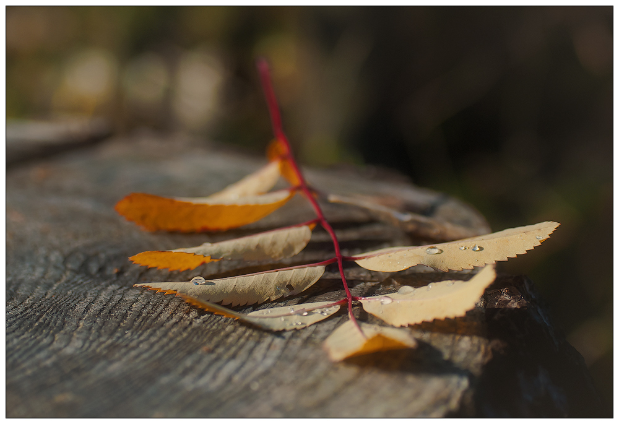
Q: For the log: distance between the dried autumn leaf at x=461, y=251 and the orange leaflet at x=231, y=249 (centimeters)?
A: approximately 5.1 centimeters
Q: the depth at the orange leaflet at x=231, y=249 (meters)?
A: approximately 0.125 meters
